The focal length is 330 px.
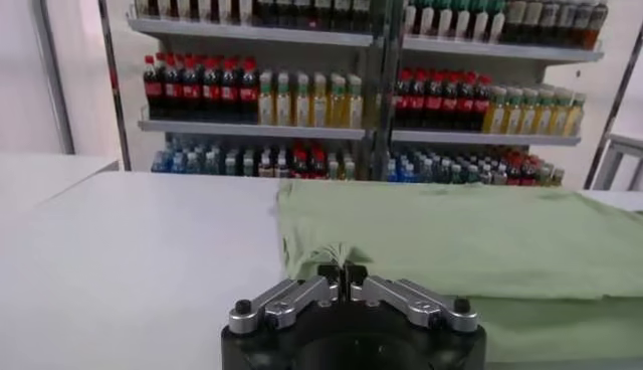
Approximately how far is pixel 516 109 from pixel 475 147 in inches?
12.60

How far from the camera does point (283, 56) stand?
1.56m

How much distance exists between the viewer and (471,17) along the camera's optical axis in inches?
51.67

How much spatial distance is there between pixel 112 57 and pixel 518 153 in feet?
5.78

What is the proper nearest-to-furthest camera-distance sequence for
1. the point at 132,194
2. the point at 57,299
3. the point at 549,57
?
1. the point at 57,299
2. the point at 132,194
3. the point at 549,57

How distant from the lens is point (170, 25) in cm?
119.4

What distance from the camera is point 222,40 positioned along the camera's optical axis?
1.50 meters

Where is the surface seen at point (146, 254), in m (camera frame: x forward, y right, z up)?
(0.340, -0.181, -0.066)

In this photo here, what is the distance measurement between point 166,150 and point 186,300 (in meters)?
1.35

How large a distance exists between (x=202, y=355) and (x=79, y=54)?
2209 mm

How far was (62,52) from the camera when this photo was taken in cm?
180.8

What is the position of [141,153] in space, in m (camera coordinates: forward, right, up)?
(1.501, -0.822, 0.168)

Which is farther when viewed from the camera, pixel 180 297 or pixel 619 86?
pixel 619 86

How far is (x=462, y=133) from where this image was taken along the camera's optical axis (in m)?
1.40

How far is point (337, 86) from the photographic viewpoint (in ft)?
4.39

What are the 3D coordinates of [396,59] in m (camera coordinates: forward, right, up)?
(1.194, 0.270, 0.471)

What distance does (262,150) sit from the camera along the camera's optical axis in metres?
1.56

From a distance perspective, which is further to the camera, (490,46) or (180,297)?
(490,46)

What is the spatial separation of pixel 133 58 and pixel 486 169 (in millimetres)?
1543

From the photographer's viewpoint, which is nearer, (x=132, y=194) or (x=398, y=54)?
(x=132, y=194)

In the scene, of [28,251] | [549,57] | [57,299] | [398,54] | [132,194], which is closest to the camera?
[57,299]

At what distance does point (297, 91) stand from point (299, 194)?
93.2cm

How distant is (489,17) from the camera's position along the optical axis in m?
1.32
